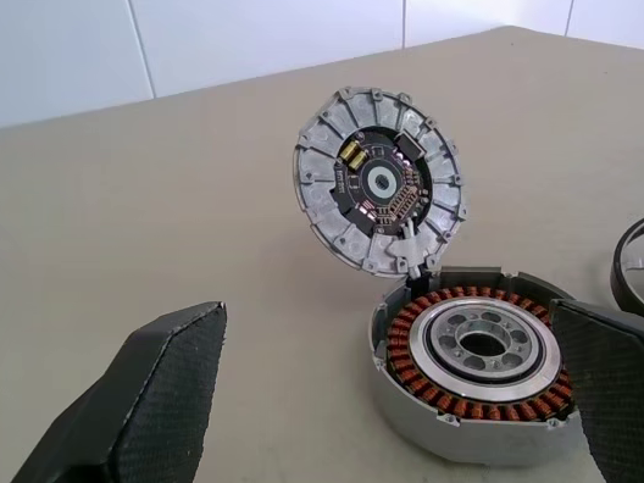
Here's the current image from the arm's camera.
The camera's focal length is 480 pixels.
- object width the lid at (378,181) (m): 0.086
- the lid at (378,181) range from camera (m): 0.224
